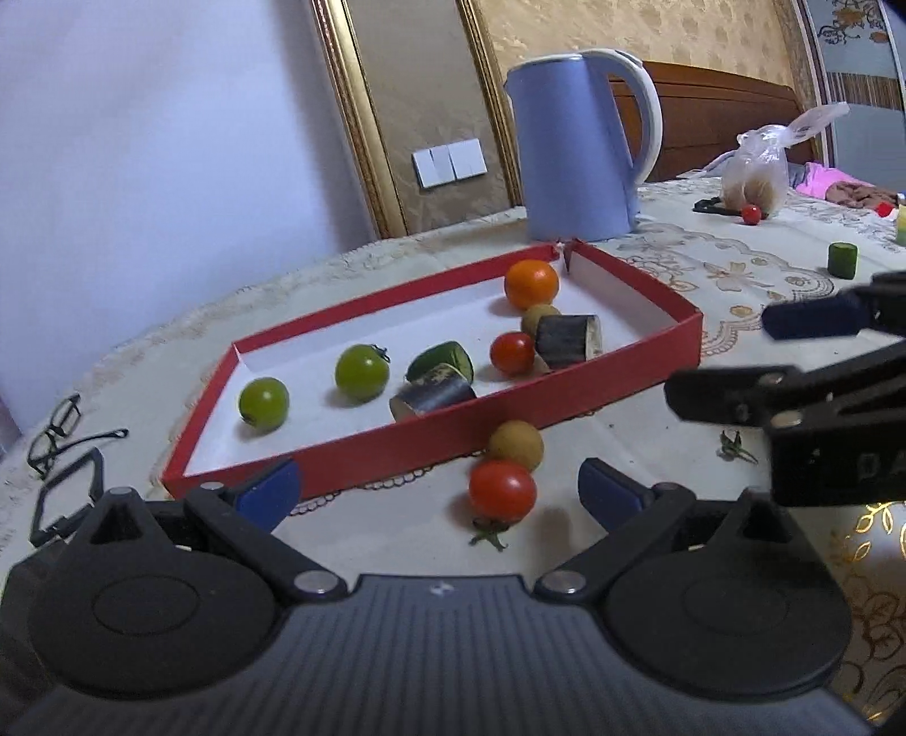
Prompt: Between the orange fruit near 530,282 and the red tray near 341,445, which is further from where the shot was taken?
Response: The orange fruit, by depth.

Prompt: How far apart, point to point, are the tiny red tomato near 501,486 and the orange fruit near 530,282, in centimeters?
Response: It's about 19.4cm.

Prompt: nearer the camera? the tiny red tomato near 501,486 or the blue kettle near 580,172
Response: The tiny red tomato, by the look of it.

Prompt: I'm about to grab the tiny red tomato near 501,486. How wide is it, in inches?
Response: 1.1in wide.

